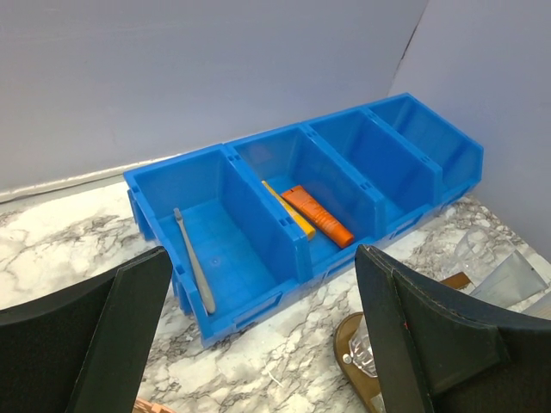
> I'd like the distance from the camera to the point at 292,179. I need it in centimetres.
Roughly 64.8 centimetres.
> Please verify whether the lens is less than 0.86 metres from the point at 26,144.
yes
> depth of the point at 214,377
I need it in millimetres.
The depth is 410 millimetres.
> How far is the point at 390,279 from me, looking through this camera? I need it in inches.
The point at 390,279 sits about 4.2 inches away.
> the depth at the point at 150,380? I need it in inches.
I'd estimate 15.5 inches.
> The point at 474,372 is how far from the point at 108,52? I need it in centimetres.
Approximately 54.7 centimetres.
